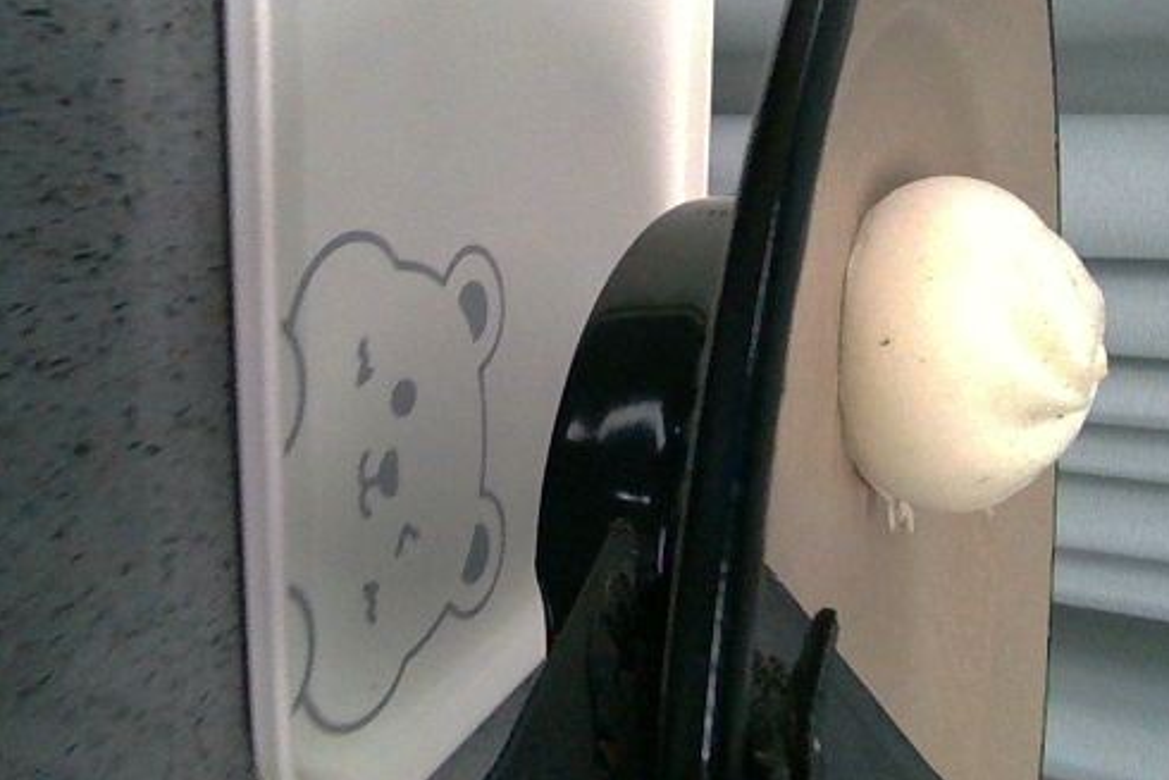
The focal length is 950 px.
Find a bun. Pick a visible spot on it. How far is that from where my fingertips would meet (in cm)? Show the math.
Where the fingertips would meet: at (645, 549), depth ≈ 10.0 cm
Bun: at (976, 349), depth ≈ 13.9 cm
Ahead = object depth − fingertip depth = 13.9 − 10.0 = 3.9 cm
Right of the fingertips ≈ 5.2 cm
Down from the fingertips ≈ -2.1 cm
Distance = √(ahead² + right² + down²) = √(3.9² + 5.2² + (-2.1)²) = 6.8 cm
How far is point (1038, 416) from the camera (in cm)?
14.2
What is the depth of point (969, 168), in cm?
19.0
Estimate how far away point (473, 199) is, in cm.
23.9
